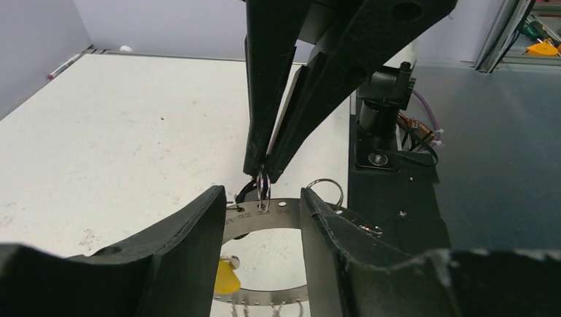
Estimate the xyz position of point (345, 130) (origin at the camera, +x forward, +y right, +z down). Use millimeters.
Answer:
(584, 119, -52)

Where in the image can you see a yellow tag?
[225, 278]

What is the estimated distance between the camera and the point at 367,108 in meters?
0.522

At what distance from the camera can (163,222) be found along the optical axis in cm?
9.8

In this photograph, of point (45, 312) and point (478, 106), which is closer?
point (45, 312)

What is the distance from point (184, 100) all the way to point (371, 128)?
1.269 feet

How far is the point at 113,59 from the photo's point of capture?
80.8cm

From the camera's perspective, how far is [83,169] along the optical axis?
0.526m

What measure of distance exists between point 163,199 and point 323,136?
0.293m

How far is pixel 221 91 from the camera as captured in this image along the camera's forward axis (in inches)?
27.10

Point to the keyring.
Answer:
[264, 220]

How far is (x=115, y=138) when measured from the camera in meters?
0.583

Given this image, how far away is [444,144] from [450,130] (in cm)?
4.5

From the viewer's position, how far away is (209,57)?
86.5 cm

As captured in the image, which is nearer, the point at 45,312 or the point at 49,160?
the point at 45,312

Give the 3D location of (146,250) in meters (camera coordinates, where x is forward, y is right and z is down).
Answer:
(0.072, -0.031, 0.021)

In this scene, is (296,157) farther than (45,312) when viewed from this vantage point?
Yes

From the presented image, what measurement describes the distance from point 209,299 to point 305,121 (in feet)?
0.264

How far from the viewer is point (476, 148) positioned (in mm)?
548
